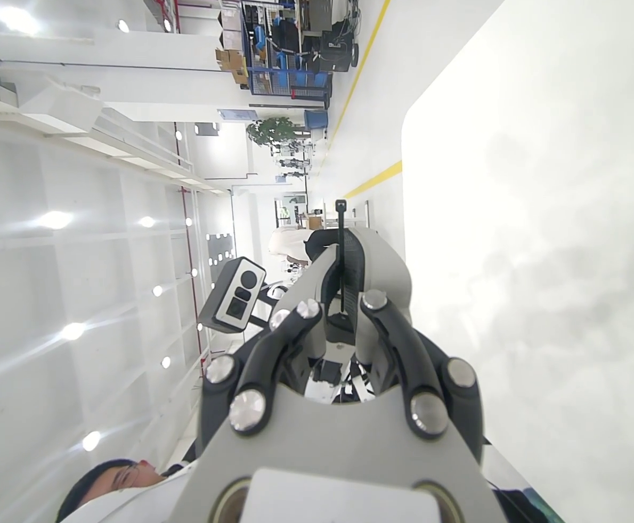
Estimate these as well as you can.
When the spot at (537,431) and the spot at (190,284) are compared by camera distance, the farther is the spot at (190,284).
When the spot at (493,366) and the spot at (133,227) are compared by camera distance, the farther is the spot at (133,227).
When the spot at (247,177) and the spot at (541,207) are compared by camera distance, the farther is the spot at (247,177).
